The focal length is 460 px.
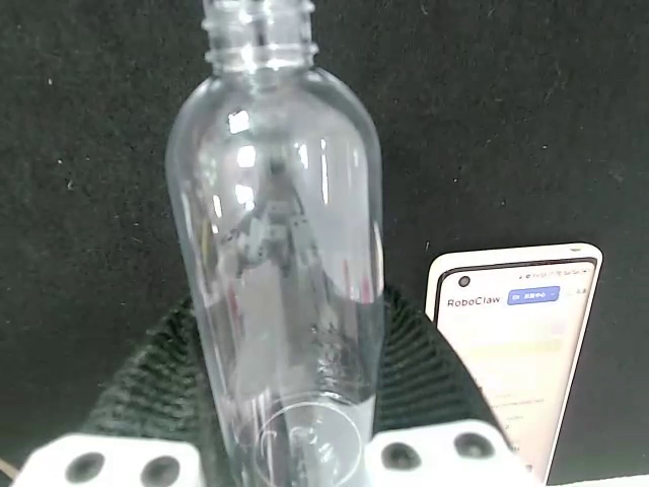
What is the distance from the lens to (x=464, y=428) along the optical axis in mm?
80

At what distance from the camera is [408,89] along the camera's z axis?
0.160m

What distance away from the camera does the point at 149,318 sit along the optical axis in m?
0.179

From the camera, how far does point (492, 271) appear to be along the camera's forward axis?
0.186m

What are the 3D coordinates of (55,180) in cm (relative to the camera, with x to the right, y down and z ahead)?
(-8.9, -2.0, 15.7)

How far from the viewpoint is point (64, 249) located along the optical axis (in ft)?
0.543

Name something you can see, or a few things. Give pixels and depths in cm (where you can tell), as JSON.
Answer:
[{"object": "held bottle", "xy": [276, 183]}, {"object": "phone", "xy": [512, 345], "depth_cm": 20.1}]

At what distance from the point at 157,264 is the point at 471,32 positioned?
0.450 ft

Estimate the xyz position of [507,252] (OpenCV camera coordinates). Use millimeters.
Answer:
(76, 5, 186)

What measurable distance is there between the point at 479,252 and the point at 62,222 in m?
0.156

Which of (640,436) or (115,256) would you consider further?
(640,436)

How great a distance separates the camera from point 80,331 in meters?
0.178

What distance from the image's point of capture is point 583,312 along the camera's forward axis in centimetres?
19.8

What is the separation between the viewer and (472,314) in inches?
7.56

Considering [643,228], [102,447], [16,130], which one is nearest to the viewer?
[102,447]

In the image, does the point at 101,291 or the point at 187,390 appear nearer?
the point at 187,390

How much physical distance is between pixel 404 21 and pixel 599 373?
0.600ft

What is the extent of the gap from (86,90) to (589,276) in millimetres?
202
